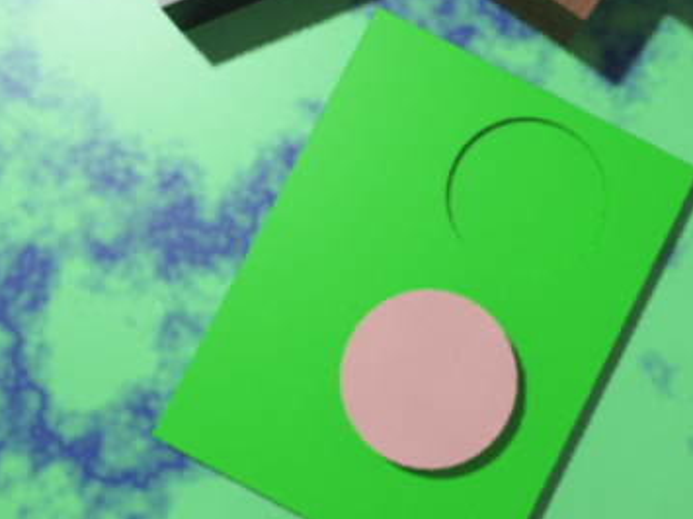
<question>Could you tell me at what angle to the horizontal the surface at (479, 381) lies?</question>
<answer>0 deg.</answer>
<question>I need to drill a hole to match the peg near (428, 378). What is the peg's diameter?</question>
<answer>5.5 cm.</answer>
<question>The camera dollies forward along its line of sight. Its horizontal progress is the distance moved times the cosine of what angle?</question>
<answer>87 deg.</answer>
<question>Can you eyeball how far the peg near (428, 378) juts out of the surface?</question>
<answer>1.1 cm.</answer>
